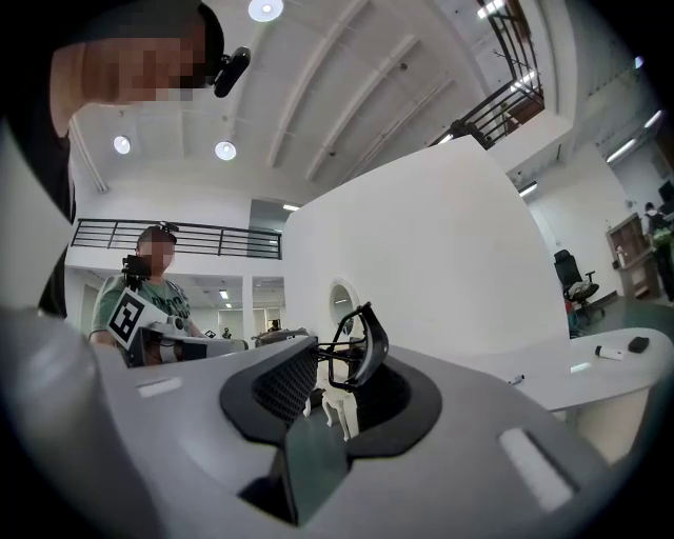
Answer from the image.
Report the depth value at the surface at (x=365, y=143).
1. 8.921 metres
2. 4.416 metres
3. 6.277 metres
2.
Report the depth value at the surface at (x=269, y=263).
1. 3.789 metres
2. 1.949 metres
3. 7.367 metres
1.
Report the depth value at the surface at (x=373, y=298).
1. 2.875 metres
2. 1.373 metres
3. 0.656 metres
2.
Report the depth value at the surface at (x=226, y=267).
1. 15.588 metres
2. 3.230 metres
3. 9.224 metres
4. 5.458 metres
2.
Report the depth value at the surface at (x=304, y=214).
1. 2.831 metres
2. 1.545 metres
1.
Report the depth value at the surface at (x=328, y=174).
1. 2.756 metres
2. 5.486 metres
2.
